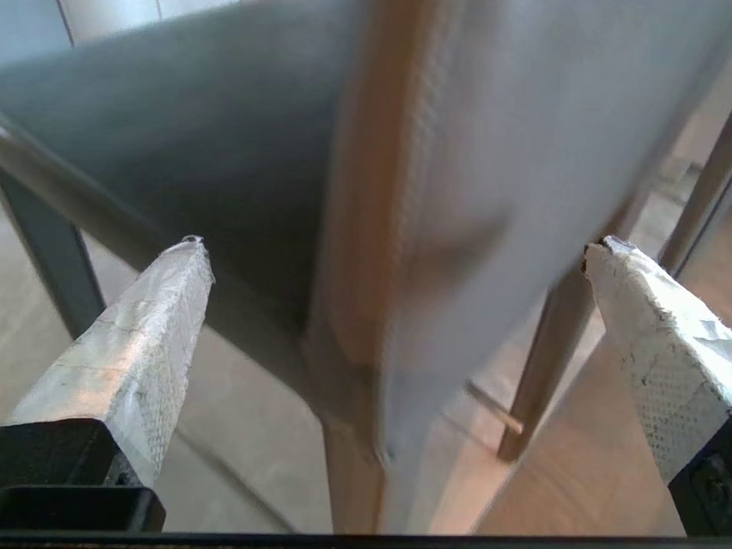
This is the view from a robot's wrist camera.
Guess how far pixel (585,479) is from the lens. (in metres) 0.755 m.
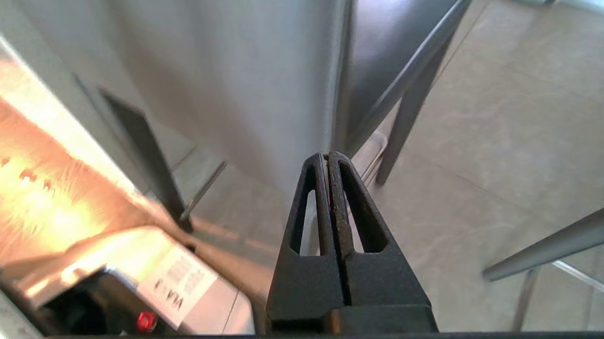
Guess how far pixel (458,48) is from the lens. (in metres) 1.236 m.
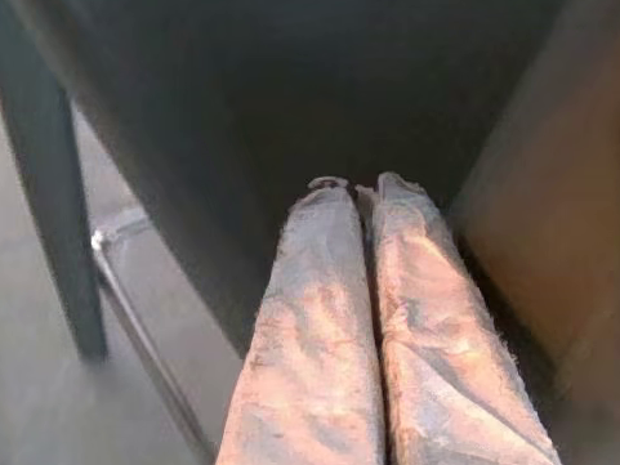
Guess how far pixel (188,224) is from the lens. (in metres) 0.236 m.
